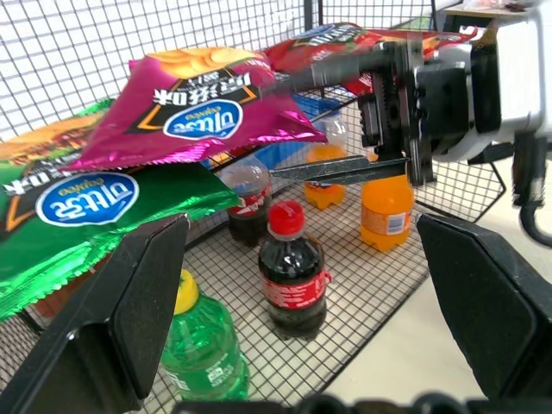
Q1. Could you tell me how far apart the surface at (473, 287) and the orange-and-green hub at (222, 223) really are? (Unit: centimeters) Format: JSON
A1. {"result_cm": null}

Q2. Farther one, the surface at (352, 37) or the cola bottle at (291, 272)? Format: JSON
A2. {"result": "surface at (352, 37)"}

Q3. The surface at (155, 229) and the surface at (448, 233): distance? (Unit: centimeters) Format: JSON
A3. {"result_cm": 7.6}

